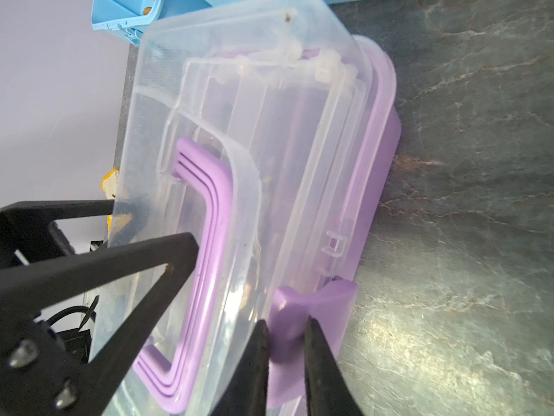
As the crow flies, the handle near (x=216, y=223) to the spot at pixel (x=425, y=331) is 0.155 metres.
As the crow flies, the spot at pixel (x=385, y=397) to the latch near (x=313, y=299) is 0.139 metres.
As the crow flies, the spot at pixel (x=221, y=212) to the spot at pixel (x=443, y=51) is 0.176 metres.
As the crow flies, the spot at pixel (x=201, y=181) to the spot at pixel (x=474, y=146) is 0.163 metres.
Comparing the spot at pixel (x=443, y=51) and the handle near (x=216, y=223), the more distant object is the spot at pixel (x=443, y=51).
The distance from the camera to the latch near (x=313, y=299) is 0.093 metres.
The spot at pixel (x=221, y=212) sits 0.096 metres from the camera.
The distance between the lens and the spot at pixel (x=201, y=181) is 0.105 metres.
